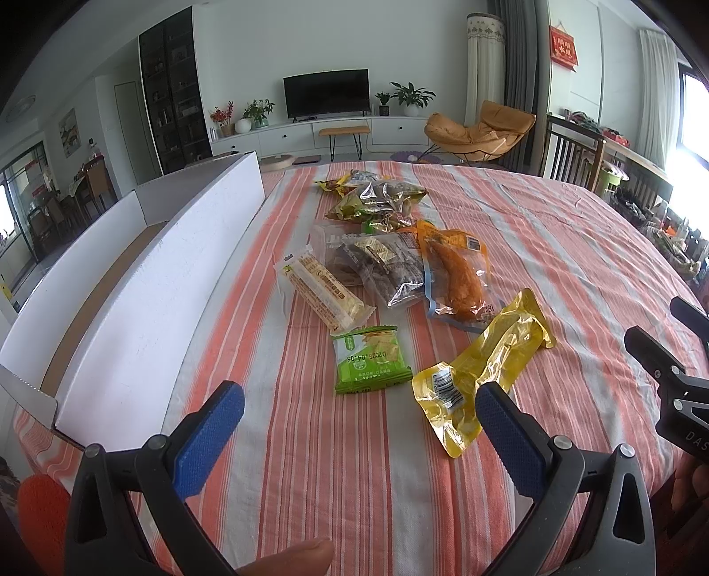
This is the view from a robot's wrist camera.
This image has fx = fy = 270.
The spot at pixel (402, 408) — depth? Answer in millimetres. Roughly is fine.
About 193 millimeters.

How far is the spot at pixel (557, 457) located from the spot at pixel (287, 146)? Answer in millimetres. Roughly is fine.
About 3119 millimeters.

Which one is deeper in the image, the spot at pixel (395, 472) or the spot at pixel (585, 364)?
The spot at pixel (585, 364).

